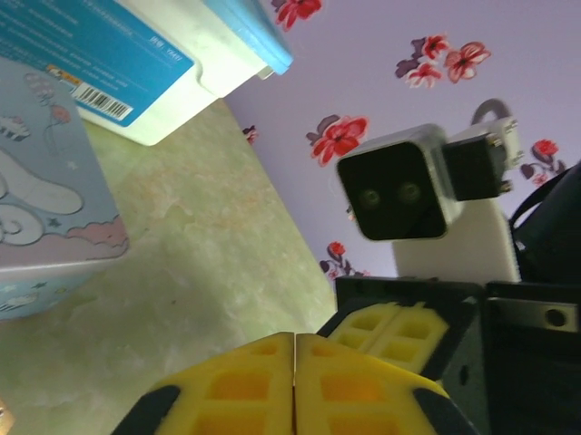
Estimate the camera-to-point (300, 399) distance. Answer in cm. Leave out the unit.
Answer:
6.1
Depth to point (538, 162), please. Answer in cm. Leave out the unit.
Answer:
55.5
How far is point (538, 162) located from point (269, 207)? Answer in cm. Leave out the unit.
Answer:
43.1
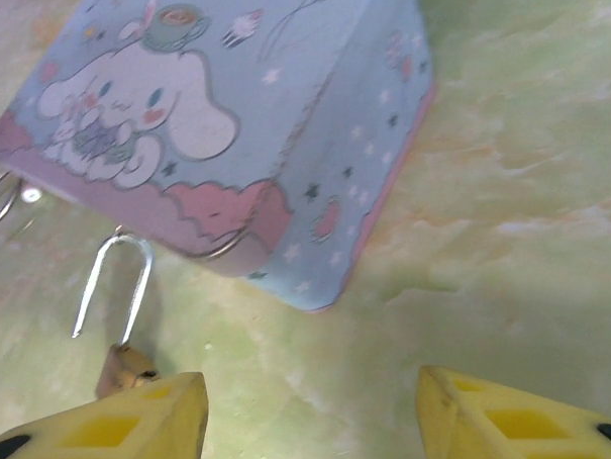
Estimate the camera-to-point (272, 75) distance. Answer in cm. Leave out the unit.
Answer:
11.8
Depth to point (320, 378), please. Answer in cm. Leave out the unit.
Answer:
15.1
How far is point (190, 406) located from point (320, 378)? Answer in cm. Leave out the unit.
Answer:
7.8
